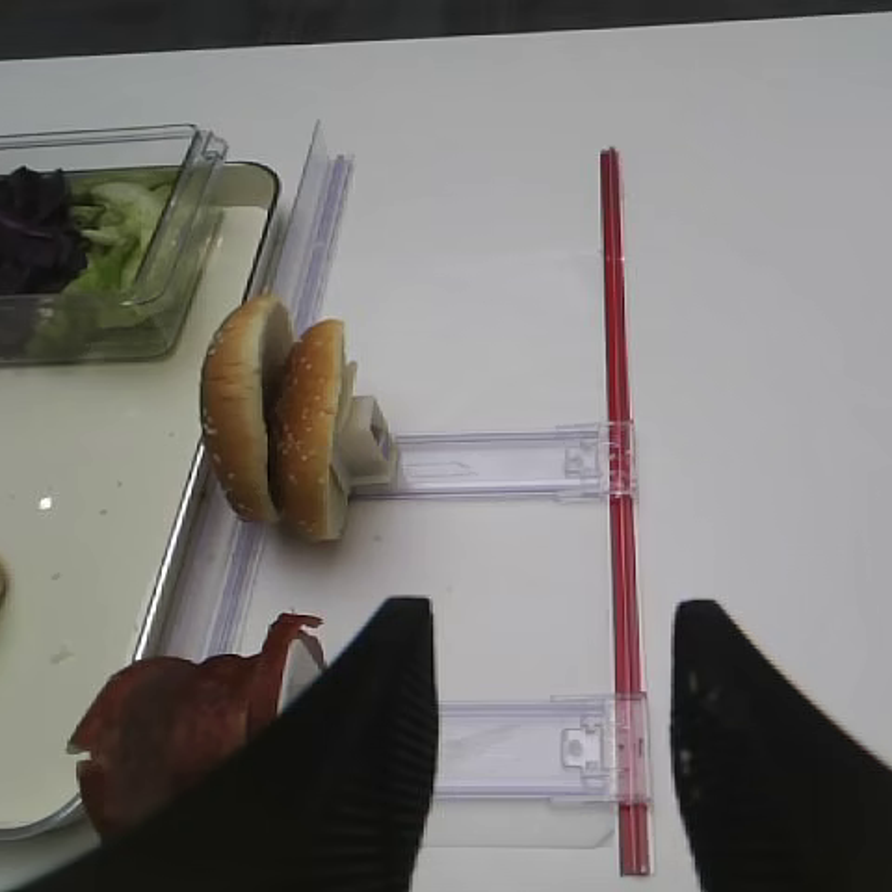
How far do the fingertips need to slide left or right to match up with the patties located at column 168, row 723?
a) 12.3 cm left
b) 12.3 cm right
a) 12.3 cm left

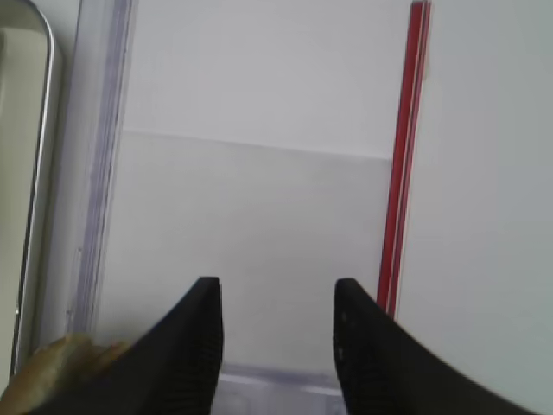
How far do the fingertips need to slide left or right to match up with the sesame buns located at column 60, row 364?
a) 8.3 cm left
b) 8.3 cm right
a) 8.3 cm left

